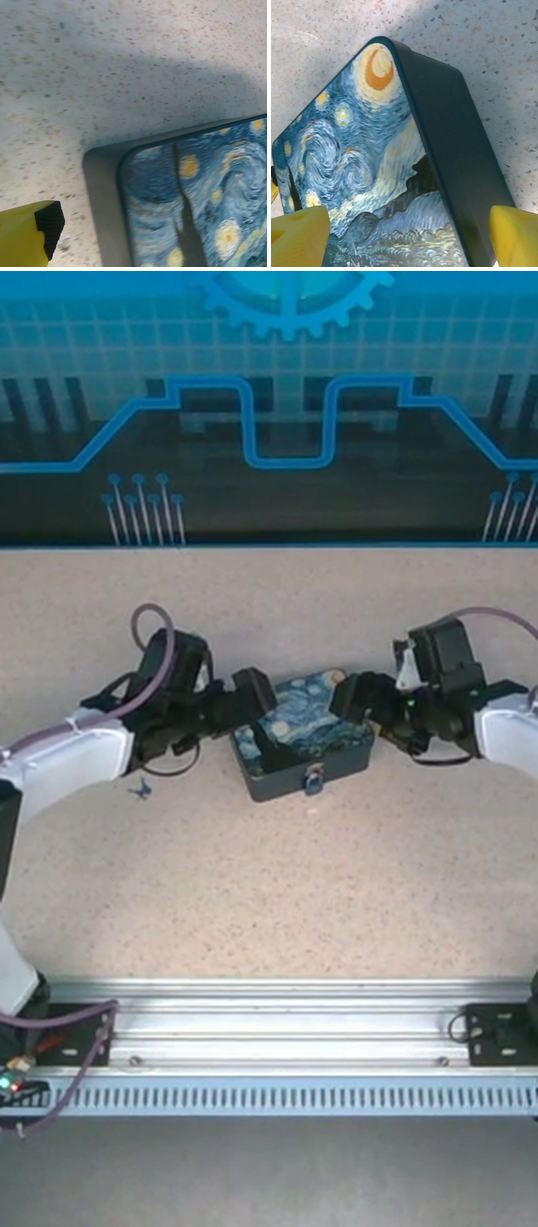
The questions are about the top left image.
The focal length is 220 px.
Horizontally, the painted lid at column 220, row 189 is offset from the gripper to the right.
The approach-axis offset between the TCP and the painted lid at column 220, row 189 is three centimetres.
